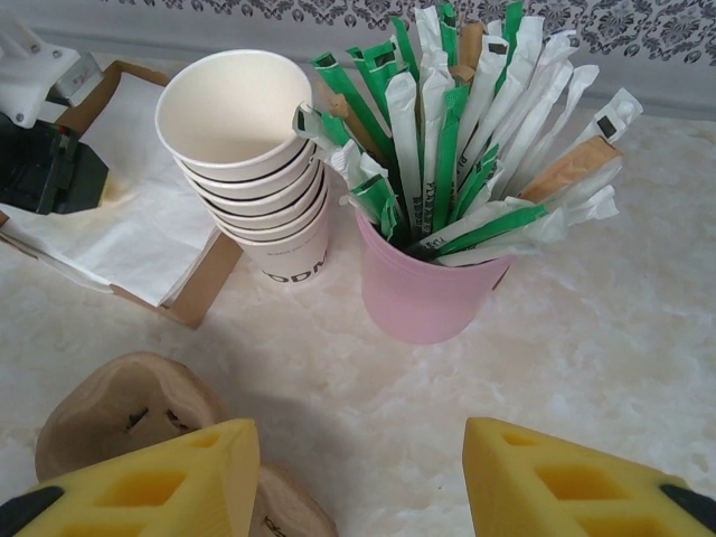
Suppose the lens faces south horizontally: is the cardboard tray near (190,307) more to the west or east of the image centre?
East.
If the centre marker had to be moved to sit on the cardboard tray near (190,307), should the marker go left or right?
Left.
